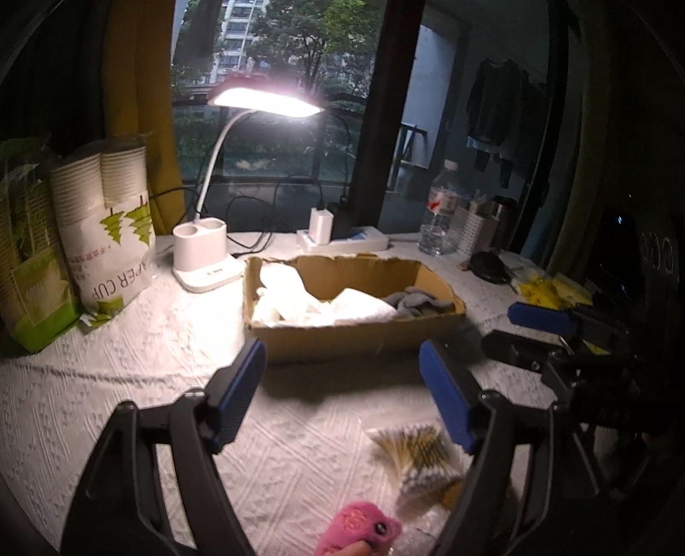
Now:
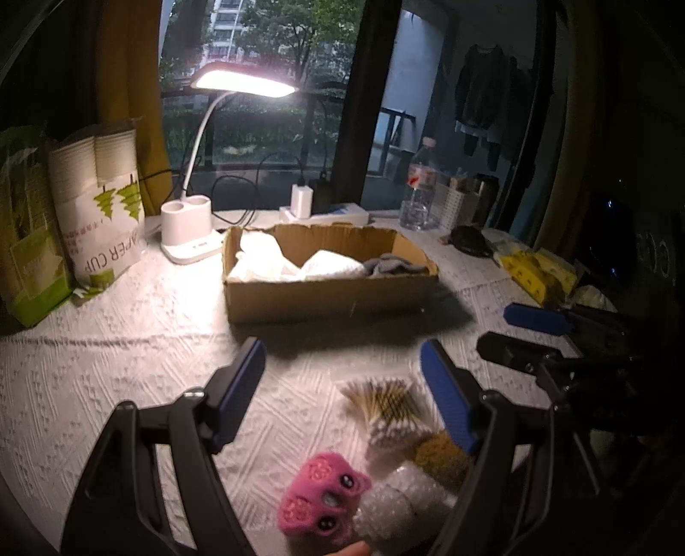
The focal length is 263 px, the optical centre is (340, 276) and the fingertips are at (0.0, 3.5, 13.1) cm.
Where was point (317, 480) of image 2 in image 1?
[352, 530]
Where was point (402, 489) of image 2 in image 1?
[433, 533]
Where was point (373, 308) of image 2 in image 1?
[399, 347]
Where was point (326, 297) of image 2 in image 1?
[353, 339]
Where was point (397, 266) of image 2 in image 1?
[423, 301]
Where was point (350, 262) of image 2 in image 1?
[381, 304]
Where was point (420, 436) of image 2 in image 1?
[449, 480]
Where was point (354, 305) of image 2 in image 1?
[381, 345]
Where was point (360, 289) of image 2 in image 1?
[388, 330]
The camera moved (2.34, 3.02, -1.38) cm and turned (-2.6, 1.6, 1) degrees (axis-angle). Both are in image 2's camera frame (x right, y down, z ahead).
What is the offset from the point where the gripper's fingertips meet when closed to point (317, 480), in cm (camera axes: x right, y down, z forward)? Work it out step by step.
Same point in image 1: (352, 530)
Lens distortion: too large to triangulate
Depth ≈ 13.5 cm
Right of the camera ≈ -1.5 cm
Down from the camera ≈ 13.6 cm
From the fingertips = (right, down, depth) − fingertips = (-1.5, 13.6, 13.5) − (0.0, 3.5, 13.1) = (-1.5, 10.1, 0.4) cm
Is that point where the fingertips would close? no
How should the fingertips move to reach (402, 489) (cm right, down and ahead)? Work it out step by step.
Same point in image 1: (433, 533)
Lens distortion: too large to triangulate
Depth ≈ 13.2 cm
Right of the camera ≈ 4.3 cm
Down from the camera ≈ 14.7 cm
From the fingertips = (right, down, depth) − fingertips = (4.3, 14.7, 13.2) − (0.0, 3.5, 13.1) = (4.3, 11.2, 0.1) cm
Is that point where the fingertips would close? no
